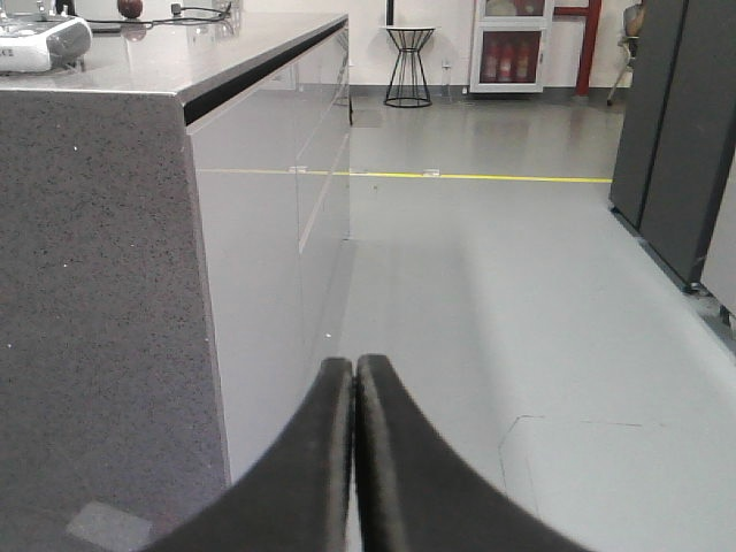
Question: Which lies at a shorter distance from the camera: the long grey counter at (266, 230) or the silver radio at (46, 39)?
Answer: The silver radio, I think.

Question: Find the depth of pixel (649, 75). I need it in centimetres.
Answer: The depth is 246.6 cm.

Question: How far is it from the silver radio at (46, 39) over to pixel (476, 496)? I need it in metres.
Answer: It's about 0.726 m.

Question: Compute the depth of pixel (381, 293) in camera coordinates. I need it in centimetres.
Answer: That's 211.6 cm.

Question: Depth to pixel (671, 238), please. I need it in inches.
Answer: Somewhere near 88.3 in.

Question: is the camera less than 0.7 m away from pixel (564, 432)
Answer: no

